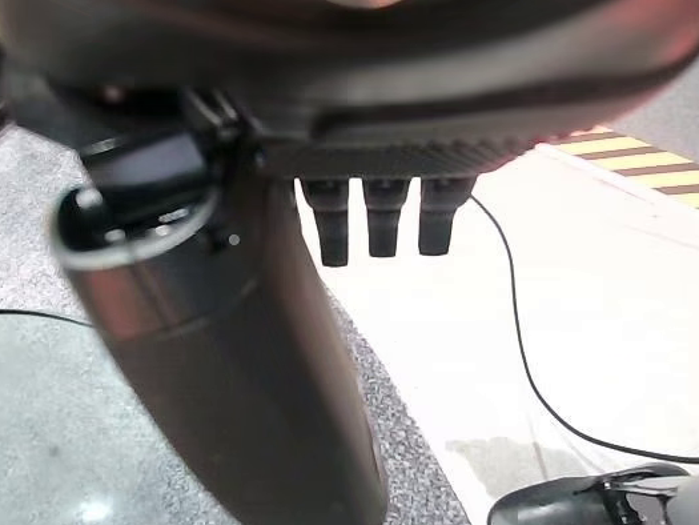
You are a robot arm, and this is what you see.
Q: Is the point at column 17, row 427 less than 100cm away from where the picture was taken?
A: yes
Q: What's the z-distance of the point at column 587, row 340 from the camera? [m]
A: 0.593m
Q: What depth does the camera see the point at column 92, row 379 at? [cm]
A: 54.7cm
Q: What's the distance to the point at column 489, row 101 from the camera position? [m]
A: 0.061m
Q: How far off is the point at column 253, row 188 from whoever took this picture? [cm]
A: 6.6cm
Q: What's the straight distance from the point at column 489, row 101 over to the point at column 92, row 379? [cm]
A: 64.3cm
